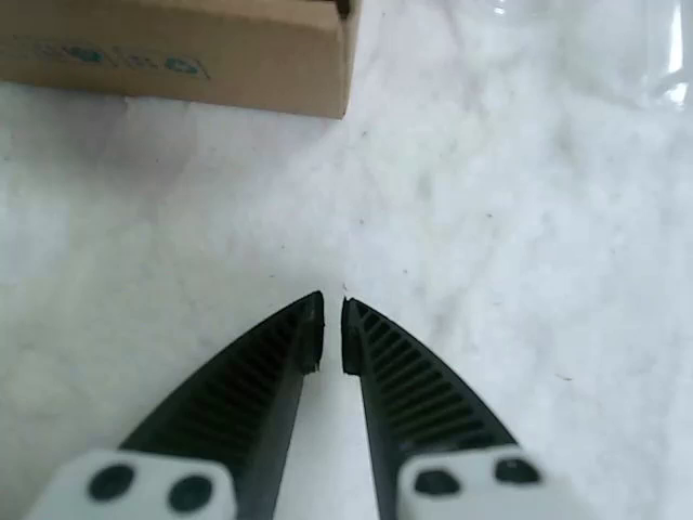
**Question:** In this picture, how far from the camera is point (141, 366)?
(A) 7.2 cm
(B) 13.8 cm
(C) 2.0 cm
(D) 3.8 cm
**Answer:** B

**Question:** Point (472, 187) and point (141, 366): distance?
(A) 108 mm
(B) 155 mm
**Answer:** A

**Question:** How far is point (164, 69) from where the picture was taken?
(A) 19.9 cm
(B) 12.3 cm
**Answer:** B

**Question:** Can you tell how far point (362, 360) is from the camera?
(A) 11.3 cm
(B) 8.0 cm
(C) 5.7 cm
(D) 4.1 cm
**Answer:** A

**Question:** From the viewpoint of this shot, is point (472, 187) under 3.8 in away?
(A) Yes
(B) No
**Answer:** B

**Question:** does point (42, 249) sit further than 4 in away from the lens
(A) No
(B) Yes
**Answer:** B

